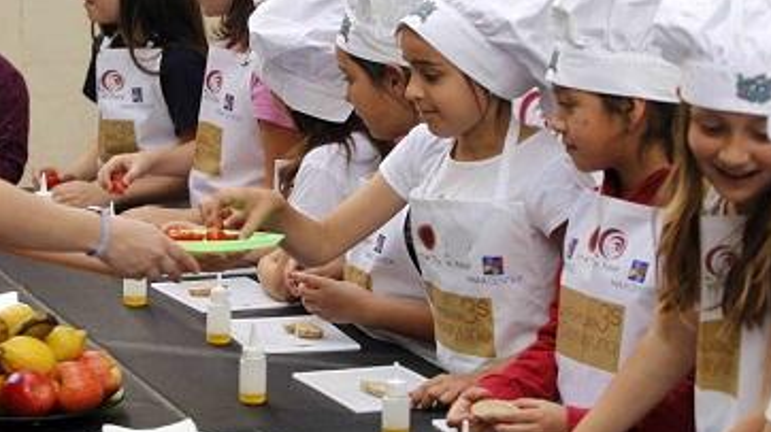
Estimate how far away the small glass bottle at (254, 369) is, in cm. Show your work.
Edge pixels: (253, 323), (253, 405)
Physical size ≈ 12.6 cm
Size in pixels = 405 − 323 = 82 px
Focal length ≈ 1920 px
Depth = focal length × physical size ÷ size in pixels = 1920 × 12.6 ÷ 82 = 295.0 cm
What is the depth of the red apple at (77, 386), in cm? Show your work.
Edge pixels: (78, 360), (78, 412)
Physical size ≈ 7.7 cm
Size in pixels = 412 − 360 = 52 px
Depth = focal length × physical size ÷ size in pixels = 1920 × 7.7 ÷ 52 = 284.3 cm
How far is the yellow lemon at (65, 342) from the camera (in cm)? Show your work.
Edge pixels: (43, 339), (87, 339)
Physical size ≈ 6.7 cm
Size in pixels = 87 − 43 = 44 px
Depth = focal length × physical size ÷ size in pixels = 1920 × 6.7 ÷ 44 = 292.4 cm
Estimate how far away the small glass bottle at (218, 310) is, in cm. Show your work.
Edge pixels: (218, 274), (218, 346)
Physical size ≈ 12.5 cm
Size in pixels = 346 − 274 = 72 px
Depth = focal length × physical size ÷ size in pixels = 1920 × 12.5 ÷ 72 = 333.3 cm
